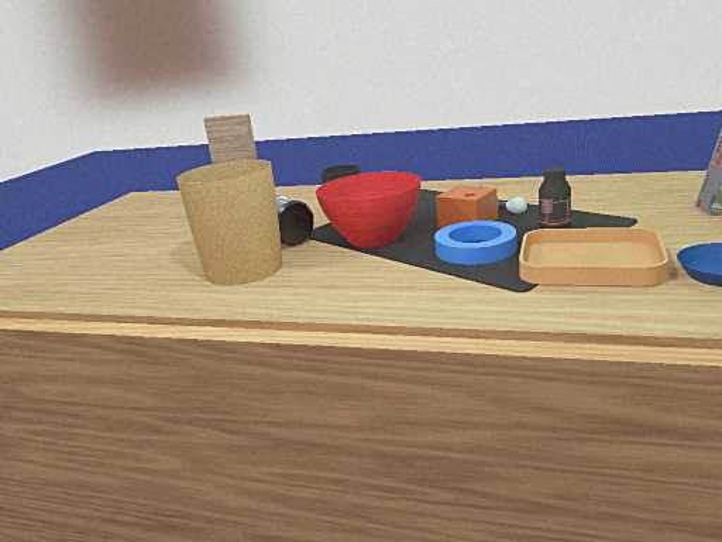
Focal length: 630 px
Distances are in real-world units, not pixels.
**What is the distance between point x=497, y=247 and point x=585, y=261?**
0.11 m

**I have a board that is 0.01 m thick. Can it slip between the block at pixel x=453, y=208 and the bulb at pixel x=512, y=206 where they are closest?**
Yes

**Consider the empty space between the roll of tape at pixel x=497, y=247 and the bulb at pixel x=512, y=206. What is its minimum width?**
0.10 m

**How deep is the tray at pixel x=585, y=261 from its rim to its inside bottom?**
0.02 m

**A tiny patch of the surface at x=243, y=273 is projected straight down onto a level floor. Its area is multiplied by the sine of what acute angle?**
5°

